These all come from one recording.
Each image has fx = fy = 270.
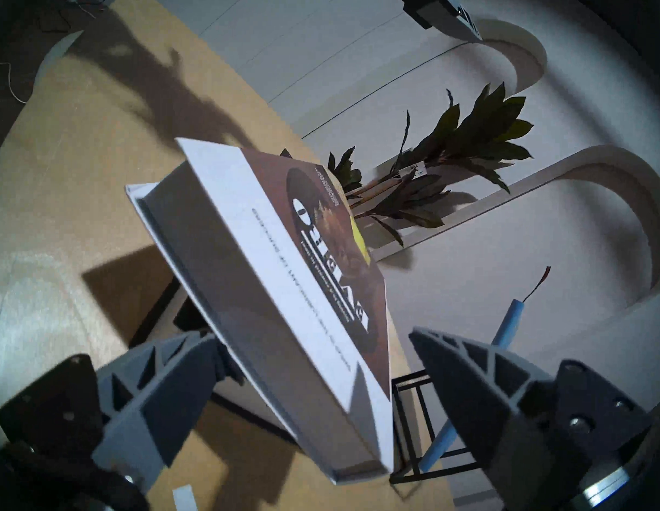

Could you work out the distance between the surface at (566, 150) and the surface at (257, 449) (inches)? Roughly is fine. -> 68 inches
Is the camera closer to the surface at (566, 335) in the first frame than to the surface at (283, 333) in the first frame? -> no
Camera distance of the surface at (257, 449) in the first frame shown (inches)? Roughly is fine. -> 6 inches
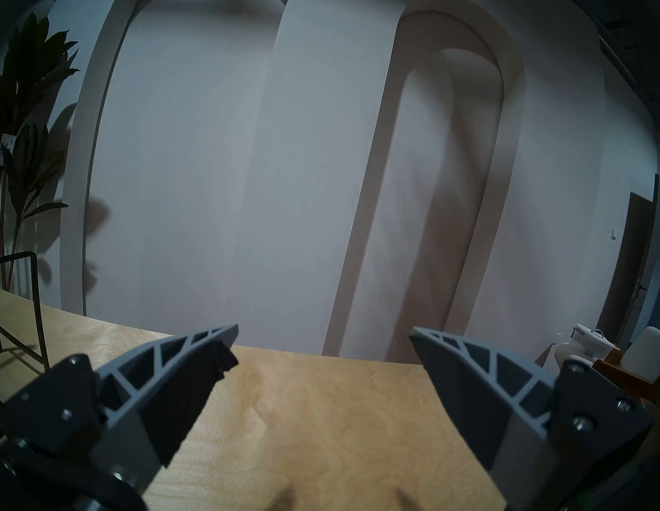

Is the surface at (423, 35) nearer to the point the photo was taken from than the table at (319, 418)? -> no
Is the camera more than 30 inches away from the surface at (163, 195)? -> yes
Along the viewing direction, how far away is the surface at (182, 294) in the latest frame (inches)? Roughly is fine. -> 51 inches
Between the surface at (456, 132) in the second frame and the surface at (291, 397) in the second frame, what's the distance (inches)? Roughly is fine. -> 62 inches
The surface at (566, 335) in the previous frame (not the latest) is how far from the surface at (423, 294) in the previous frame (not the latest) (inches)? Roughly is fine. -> 29 inches
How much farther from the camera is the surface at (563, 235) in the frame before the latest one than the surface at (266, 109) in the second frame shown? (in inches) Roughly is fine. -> 8 inches
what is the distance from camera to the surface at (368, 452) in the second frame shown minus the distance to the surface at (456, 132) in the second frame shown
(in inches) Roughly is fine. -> -46 inches
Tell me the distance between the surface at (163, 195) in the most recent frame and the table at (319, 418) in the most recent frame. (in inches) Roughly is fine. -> 51 inches
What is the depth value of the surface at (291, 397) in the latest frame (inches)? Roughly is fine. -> 11 inches
